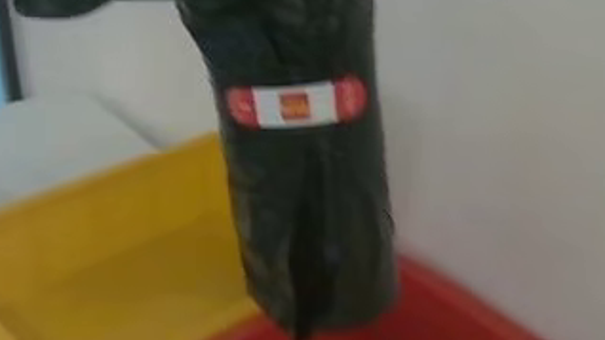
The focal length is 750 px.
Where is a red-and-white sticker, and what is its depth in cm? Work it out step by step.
Position in the image: (333, 101)
Opposite edges: (229, 111), (366, 98)
Span in the image = sqrt((366 - 229)^2 + (111 - 98)^2) = 138 px
Real span ≈ 3.5 cm
Depth = focal length * real span / span in the image = 750 * 3.5 / 138 = 19.0 cm
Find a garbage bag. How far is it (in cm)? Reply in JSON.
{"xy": [288, 50], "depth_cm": 17.9}
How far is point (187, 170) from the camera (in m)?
0.563
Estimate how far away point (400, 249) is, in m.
0.501
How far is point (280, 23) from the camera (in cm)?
17.4
